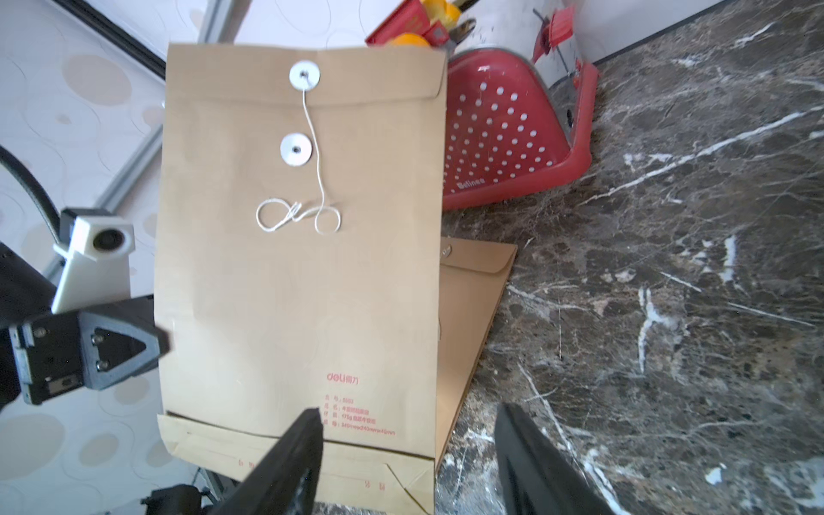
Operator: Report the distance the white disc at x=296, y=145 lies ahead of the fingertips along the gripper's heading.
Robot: 14.8 centimeters
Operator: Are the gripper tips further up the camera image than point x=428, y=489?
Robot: yes
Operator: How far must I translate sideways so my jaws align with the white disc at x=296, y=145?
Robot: 8.2 centimeters to the left
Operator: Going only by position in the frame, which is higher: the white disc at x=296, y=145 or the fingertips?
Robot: the white disc at x=296, y=145
